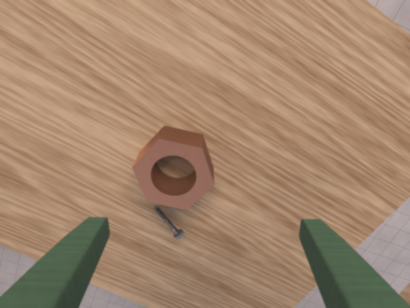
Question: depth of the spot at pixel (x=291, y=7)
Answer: Around 5.9 in

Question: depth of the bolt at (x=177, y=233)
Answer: Around 7.9 in

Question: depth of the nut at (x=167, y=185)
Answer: Around 7.0 in

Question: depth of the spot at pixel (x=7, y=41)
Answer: Around 6.2 in

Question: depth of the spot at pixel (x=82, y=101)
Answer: Around 6.7 in

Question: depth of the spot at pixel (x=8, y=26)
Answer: Around 6.1 in

